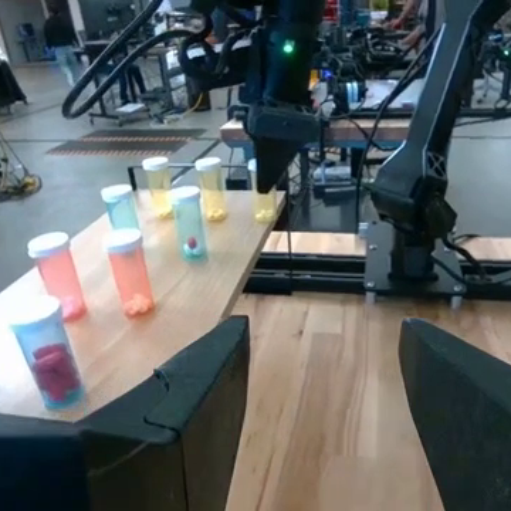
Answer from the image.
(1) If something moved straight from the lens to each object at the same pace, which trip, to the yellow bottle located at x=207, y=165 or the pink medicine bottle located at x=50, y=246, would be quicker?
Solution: the pink medicine bottle
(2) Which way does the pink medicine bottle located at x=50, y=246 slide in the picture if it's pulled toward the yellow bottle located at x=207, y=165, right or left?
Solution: right
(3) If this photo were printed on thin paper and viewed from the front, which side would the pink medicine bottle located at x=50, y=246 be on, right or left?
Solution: left
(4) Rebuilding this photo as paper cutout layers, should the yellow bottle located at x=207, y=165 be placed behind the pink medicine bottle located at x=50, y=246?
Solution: yes
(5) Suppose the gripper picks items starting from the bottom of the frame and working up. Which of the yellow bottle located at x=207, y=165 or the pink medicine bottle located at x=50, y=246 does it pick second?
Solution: the yellow bottle
